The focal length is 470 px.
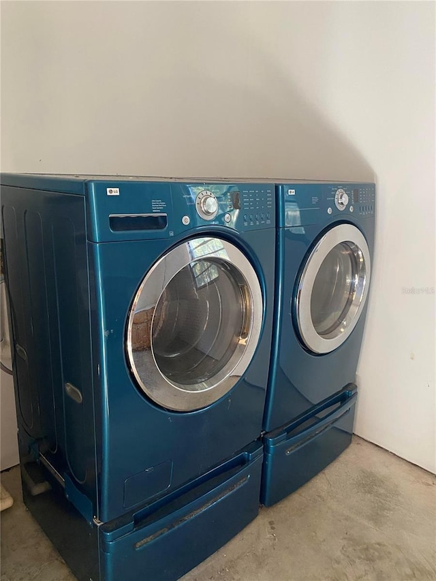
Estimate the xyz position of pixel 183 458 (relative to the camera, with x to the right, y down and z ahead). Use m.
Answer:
(-0.10, 0.47, 1.32)

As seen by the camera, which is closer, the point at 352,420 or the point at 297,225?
the point at 297,225

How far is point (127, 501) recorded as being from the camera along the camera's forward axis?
4.01 feet

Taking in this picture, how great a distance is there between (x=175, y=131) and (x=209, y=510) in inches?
61.4

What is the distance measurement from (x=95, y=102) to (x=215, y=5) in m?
0.82

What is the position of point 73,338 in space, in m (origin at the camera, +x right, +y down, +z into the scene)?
(-0.36, 0.12, 1.17)

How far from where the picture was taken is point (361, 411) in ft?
6.89

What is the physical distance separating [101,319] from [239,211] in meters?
0.48

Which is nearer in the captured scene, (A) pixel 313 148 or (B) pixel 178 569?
(B) pixel 178 569

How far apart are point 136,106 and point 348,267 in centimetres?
109

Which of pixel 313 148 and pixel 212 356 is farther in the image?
pixel 313 148

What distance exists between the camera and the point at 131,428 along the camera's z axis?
3.83ft

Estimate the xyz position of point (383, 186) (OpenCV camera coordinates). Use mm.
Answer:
(664, -416, 1879)

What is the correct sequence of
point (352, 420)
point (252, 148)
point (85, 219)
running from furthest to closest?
point (252, 148), point (352, 420), point (85, 219)

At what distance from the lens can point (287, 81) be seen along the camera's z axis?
7.18 feet

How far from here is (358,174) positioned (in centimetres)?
196

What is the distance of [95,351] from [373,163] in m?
1.39

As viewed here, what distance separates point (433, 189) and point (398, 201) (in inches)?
5.5

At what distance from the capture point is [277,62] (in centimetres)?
222

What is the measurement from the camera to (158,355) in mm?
1328

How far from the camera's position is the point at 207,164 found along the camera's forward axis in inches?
89.9

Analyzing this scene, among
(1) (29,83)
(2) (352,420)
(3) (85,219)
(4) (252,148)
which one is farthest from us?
(4) (252,148)

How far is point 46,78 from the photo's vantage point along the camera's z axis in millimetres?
1649
